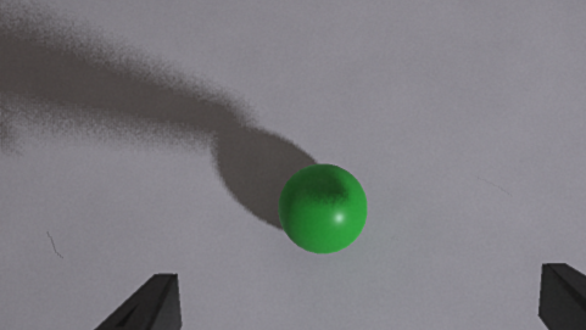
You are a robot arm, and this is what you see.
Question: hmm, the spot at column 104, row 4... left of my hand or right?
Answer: Hmm, left.

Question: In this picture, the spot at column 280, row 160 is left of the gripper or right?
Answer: Left, as far as I can tell.

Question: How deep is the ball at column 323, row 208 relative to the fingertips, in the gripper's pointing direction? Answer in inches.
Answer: Approximately 2.0 inches.

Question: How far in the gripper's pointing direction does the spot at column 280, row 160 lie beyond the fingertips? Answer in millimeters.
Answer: Approx. 89 millimeters.

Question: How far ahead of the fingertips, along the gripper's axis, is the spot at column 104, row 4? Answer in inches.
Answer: 5.2 inches more.

